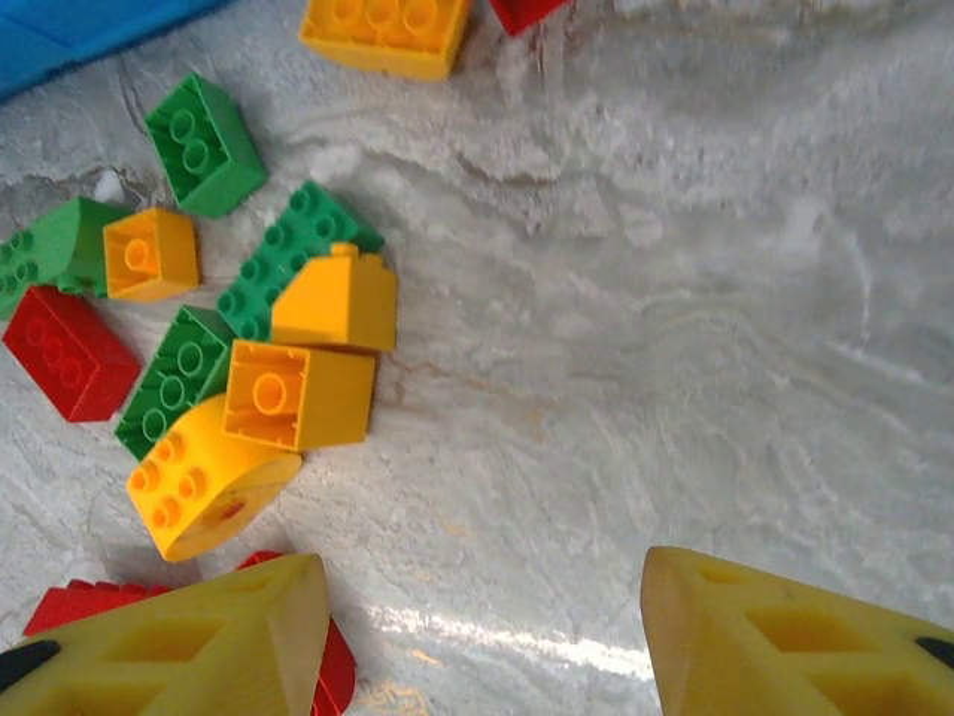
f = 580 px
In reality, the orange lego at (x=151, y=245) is 4 cm wide.
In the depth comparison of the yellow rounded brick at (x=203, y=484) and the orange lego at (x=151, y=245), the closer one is the yellow rounded brick.
